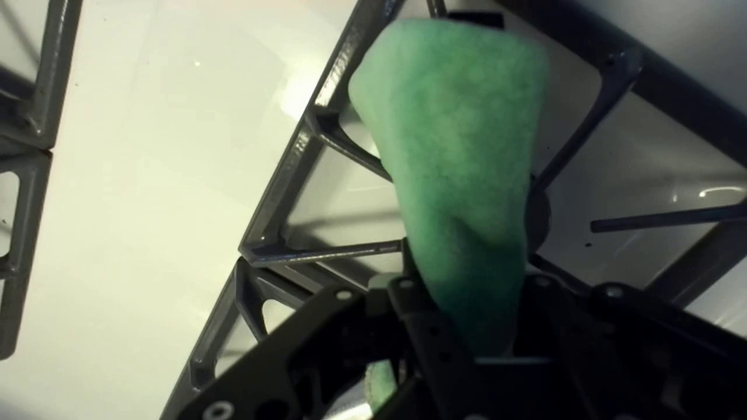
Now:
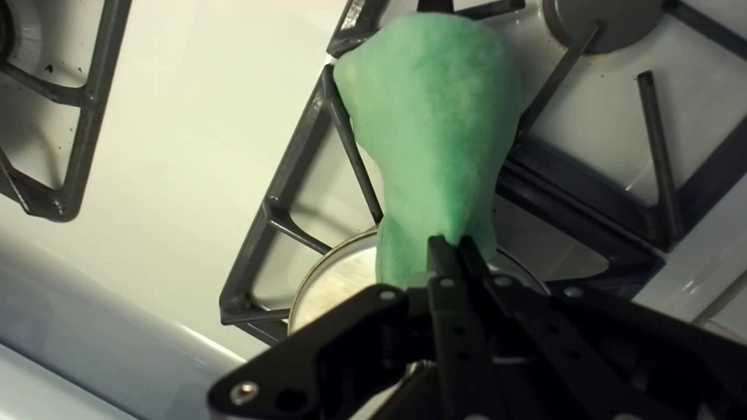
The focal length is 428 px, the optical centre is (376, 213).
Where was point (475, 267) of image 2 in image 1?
on the gripper
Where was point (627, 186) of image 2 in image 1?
hidden
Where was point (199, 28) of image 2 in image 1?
[112, 216]
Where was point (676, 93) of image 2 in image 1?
hidden
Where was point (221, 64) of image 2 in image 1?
[136, 247]
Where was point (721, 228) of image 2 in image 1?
hidden
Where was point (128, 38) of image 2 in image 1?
[42, 218]
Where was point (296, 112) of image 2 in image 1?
[212, 290]
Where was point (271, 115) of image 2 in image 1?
[188, 291]
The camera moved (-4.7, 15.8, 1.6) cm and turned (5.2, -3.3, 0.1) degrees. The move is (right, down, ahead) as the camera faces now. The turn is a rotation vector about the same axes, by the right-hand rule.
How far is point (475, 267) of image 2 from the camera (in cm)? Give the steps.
Match in image 1: it moves with the camera, so can't triangulate
Estimated depth: about 14.0 cm
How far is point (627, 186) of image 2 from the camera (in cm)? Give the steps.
Match in image 1: hidden, so can't triangulate
Estimated depth: about 29.7 cm
